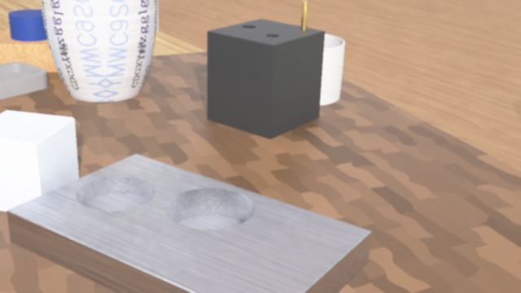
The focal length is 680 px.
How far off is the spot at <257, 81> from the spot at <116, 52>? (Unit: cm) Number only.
12
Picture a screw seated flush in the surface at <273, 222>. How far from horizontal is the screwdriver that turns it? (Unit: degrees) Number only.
90
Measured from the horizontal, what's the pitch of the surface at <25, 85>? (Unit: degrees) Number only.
90
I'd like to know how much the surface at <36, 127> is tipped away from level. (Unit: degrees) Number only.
0
